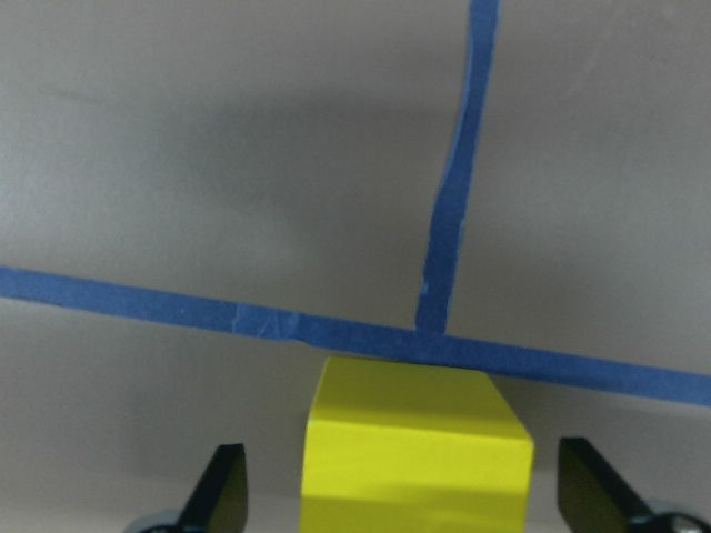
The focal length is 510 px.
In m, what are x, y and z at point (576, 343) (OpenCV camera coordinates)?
(0.067, 0.024, 0.161)

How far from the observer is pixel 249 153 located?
0.156 m

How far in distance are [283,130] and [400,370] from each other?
0.264ft

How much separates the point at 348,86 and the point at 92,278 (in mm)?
99

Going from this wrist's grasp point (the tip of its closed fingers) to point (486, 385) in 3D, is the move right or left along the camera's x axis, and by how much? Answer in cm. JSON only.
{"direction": "right", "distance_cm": 2.4}

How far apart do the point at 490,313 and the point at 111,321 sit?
119mm

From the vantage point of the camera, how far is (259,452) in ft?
0.541

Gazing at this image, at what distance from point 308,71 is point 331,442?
106mm

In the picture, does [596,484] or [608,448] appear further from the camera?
[608,448]

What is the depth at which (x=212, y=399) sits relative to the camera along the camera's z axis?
6.43 inches

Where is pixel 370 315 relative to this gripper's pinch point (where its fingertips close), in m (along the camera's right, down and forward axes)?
(-0.009, -0.043, 0.000)

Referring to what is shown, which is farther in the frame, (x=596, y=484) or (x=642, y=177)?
(x=642, y=177)

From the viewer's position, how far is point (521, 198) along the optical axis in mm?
156

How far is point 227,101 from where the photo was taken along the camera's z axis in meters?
0.155

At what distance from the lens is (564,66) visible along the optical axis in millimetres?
152

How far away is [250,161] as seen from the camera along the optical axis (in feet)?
0.514

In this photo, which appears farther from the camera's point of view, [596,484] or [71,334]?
[71,334]

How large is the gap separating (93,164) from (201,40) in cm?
5.0

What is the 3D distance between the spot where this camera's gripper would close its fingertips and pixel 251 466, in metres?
0.048

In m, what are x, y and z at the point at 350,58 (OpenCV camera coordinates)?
(-0.003, -0.062, 0.153)

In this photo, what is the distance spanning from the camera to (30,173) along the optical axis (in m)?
0.158

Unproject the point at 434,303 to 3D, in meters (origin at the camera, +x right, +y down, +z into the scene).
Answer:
(0.023, 0.012, 0.160)

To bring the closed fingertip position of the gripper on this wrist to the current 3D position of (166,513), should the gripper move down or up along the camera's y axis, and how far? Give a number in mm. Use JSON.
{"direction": "down", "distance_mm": 23}

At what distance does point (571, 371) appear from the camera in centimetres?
16.1

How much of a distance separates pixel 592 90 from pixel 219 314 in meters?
0.132
